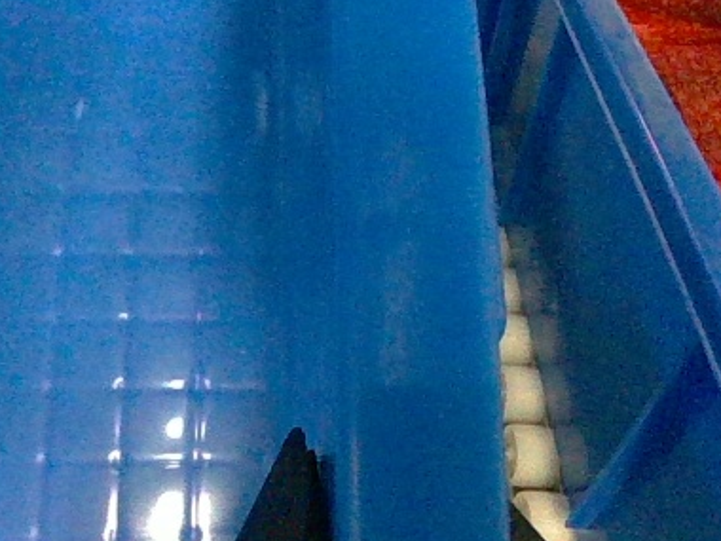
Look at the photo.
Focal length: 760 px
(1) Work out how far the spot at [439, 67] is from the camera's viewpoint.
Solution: The distance from the camera to the spot at [439, 67] is 3.1 in.
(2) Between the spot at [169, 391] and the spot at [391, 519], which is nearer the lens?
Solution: Of the spot at [391, 519] and the spot at [169, 391], the camera is closer to the spot at [391, 519].
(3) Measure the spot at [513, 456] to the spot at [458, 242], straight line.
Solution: A straight line from the spot at [513, 456] to the spot at [458, 242] would be 11.0 in long.
